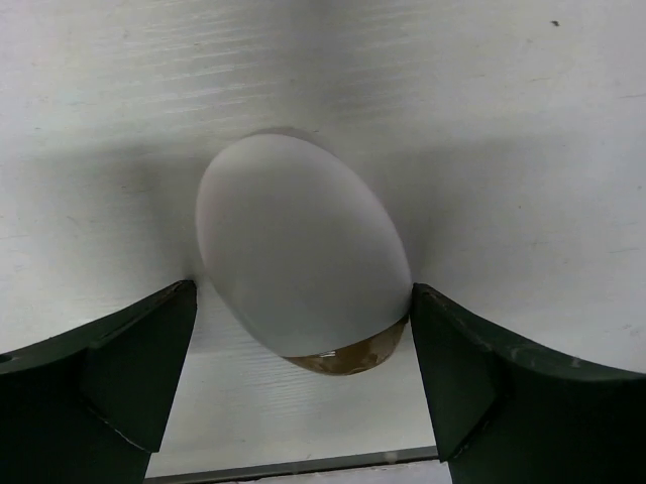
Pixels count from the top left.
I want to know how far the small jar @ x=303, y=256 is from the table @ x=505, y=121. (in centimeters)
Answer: That's roughly 7.4 centimeters.
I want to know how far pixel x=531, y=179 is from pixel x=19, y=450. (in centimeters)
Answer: That's roughly 14.9 centimeters.
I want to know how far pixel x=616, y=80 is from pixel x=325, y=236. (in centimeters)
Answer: That's roughly 9.5 centimeters.
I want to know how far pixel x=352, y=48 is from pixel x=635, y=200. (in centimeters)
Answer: That's roughly 11.6 centimeters.
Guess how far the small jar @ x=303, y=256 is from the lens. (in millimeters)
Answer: It's about 131 millimeters away.
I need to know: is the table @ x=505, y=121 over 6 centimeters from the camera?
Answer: Yes
